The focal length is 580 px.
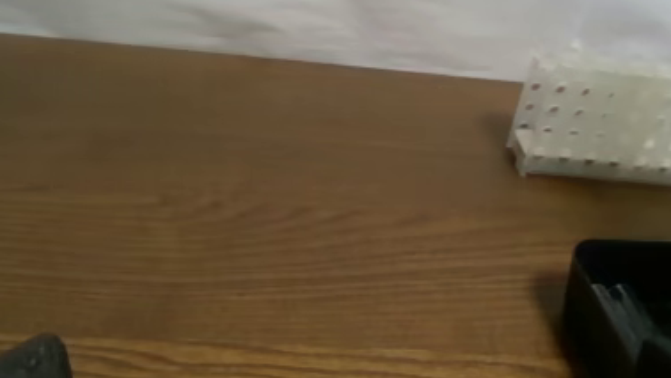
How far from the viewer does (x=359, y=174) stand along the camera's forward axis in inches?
17.55

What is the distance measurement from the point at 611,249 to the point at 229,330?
221mm

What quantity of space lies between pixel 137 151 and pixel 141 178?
0.036 metres

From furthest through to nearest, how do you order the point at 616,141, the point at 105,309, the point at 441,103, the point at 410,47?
1. the point at 410,47
2. the point at 441,103
3. the point at 616,141
4. the point at 105,309

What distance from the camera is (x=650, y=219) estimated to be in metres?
0.440

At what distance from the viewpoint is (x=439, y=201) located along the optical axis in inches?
16.83

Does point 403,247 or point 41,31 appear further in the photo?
point 41,31

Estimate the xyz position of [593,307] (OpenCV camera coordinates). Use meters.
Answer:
(0.135, 0.062, 0.300)

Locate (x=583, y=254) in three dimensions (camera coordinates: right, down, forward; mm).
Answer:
(142, 37, 326)

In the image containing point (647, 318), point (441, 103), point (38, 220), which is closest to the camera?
point (647, 318)

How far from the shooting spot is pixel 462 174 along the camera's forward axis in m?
0.462

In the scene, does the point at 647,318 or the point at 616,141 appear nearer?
the point at 647,318

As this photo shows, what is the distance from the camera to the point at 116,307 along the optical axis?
0.315 meters

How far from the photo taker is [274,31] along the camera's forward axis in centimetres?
60.3

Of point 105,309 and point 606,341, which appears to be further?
point 105,309

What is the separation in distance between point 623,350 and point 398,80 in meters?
0.382

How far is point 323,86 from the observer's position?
0.569 meters

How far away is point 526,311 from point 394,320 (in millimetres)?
82

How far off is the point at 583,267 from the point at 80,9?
53.3 cm

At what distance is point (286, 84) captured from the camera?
1.849 feet

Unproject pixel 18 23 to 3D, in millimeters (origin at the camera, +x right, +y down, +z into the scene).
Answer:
(-329, -172, 594)

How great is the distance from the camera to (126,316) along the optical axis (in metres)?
0.312

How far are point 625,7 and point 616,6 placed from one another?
0.034 ft
